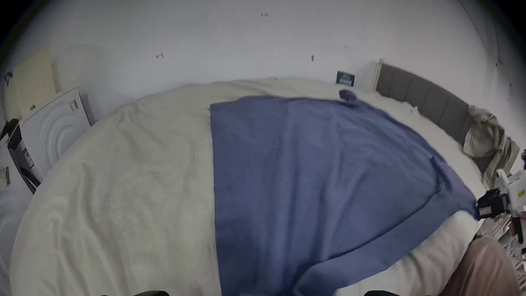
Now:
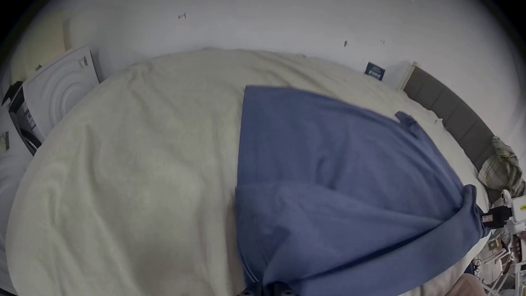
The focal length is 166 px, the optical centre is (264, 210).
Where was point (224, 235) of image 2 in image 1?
[205, 242]
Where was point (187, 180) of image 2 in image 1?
[170, 200]
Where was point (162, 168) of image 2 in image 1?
[149, 192]
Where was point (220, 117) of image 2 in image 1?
[198, 144]
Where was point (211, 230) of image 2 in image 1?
[193, 239]
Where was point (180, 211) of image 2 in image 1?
[165, 227]
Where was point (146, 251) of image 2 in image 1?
[136, 264]
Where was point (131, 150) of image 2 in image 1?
[122, 180]
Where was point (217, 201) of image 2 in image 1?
[197, 214]
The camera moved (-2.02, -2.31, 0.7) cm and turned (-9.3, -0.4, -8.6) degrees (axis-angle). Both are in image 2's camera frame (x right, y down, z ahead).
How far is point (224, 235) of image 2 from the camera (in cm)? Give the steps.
Same point in image 1: (205, 242)
Lens distortion: small
Corrected for the turn = (205, 242) rotated by (9.3, 0.4, 8.6) degrees = (205, 206)
Disparity in y = 206 - 235 = -29 px
Pixels from centre = 206 - 210 = -4 px
Depth = (focal length * move down - pixels from centre * move ahead) / disparity = (166 * (-2.31) - (-4) * 0.7) / (-29) = (-383.46 - (-2.8)) / (-29) = -380.66 / (-29) = 13.1 cm
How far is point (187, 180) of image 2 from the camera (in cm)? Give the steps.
Same point in image 1: (170, 200)
Lens distortion: too large to triangulate
Depth by eye: about 15.4 cm
